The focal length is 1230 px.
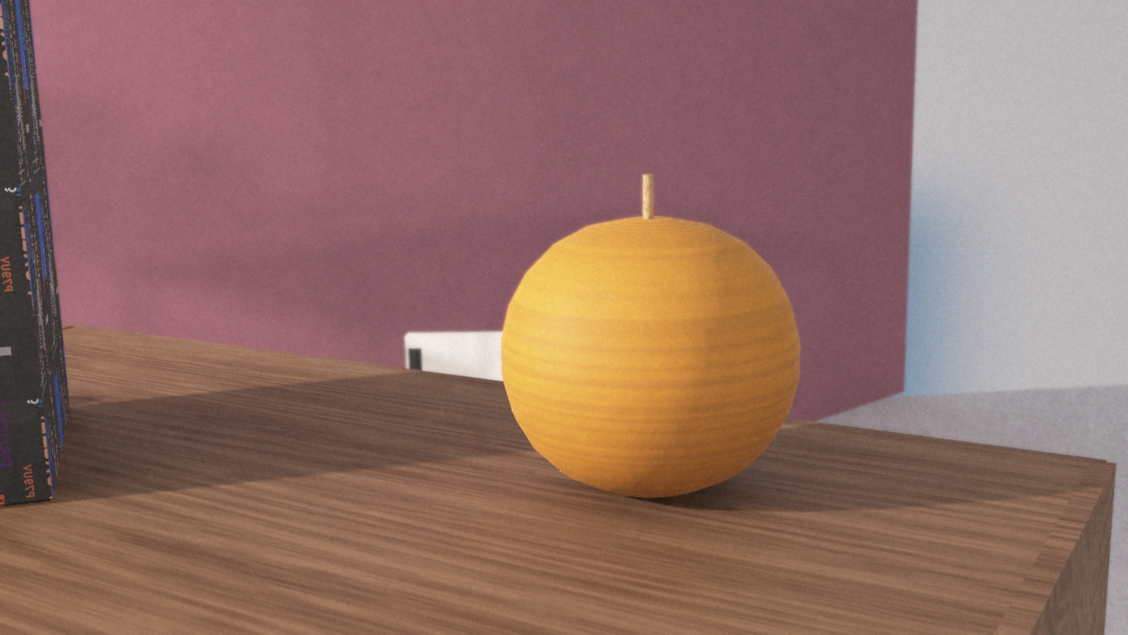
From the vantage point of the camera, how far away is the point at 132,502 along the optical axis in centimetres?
29.5

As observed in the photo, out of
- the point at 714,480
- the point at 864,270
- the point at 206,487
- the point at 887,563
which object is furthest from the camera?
the point at 864,270

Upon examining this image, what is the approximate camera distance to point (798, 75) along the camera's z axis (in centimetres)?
457.0

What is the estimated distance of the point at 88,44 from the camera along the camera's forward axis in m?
2.792

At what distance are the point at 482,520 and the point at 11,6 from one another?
0.171 m

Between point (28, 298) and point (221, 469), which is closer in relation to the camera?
point (28, 298)

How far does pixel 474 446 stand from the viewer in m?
0.335

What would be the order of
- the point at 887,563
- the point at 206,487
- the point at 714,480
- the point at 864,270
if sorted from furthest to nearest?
the point at 864,270, the point at 206,487, the point at 714,480, the point at 887,563

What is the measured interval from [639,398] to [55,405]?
16.9cm

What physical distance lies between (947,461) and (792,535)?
69mm

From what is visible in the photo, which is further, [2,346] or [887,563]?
[2,346]

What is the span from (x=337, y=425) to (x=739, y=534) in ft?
0.455

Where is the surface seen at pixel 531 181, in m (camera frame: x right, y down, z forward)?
(-0.100, -0.415, 3.746)

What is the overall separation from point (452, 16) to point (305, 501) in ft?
10.854

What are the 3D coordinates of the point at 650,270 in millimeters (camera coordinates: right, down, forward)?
(19, -10, 264)

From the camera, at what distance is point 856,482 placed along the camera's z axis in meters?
0.299

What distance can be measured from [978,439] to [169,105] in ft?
10.461

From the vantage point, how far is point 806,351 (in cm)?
482.9

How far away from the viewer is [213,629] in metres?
0.225

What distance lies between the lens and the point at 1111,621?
3.095 meters

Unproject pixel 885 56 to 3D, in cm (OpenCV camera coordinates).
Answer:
(129.2, -104.9, 493.3)

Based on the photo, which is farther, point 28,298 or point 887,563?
point 28,298

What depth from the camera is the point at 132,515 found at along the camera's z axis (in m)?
0.286
